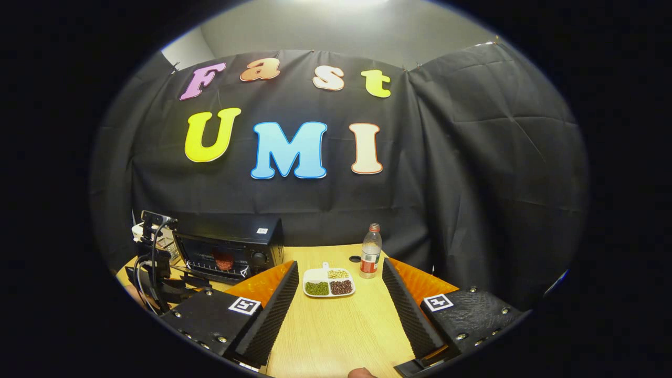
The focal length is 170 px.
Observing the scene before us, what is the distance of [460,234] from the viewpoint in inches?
26.25

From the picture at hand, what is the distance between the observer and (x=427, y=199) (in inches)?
31.39

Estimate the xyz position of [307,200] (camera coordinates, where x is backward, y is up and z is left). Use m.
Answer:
(-0.731, -0.041, 0.130)

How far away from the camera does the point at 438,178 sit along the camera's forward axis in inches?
29.05

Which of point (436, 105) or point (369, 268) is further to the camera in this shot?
point (436, 105)

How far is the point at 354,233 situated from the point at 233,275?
1.836 feet

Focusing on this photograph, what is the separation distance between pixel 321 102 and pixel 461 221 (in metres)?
0.980

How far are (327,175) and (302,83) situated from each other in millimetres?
586

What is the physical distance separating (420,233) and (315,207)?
1.821 ft

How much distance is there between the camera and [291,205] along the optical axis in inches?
28.14

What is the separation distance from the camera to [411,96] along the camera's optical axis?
0.845m

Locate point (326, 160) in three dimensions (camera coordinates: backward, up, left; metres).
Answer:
(-0.746, 0.160, 0.049)

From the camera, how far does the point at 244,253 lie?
352mm

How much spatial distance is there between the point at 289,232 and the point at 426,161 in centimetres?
79.9

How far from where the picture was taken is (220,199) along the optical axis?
63.7 centimetres

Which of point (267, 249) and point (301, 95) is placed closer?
point (267, 249)

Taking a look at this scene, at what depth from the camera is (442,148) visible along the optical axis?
744 mm

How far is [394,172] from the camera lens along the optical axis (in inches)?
32.25

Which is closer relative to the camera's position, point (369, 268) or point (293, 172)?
point (369, 268)

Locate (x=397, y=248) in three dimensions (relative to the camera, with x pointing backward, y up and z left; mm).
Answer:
(-779, -320, -304)

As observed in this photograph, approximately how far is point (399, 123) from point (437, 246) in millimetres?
786
